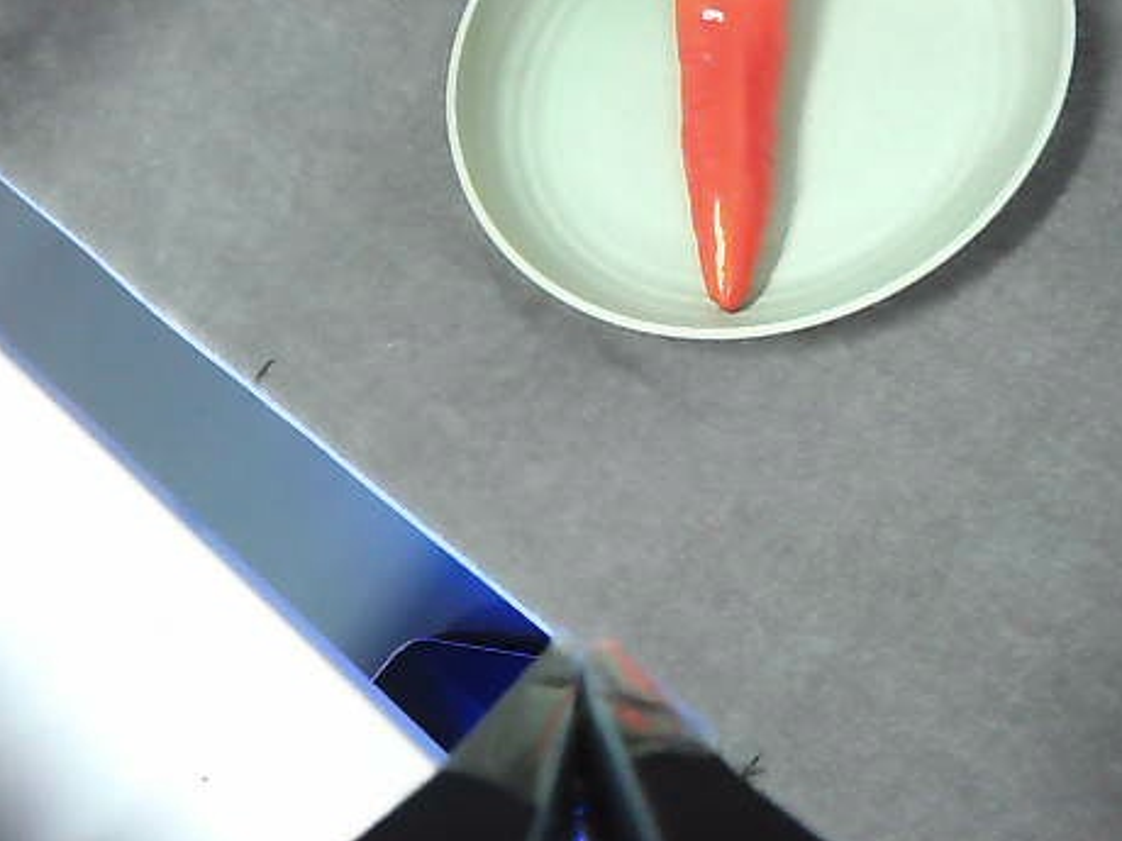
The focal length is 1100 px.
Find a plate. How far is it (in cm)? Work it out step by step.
Pixel: (906, 93)
Edges: (447, 108), (1062, 108)
Apparent size = 1062 - 447 = 615 px
True size ~ 19.3 cm
Distance = focal length * true size / apparent size = 1100 * 19.3 / 615 = 34.5 cm
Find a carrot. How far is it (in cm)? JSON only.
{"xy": [730, 84], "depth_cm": 34.1}
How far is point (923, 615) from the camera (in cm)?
31.4
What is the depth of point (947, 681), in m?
0.31
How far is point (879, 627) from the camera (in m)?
0.32
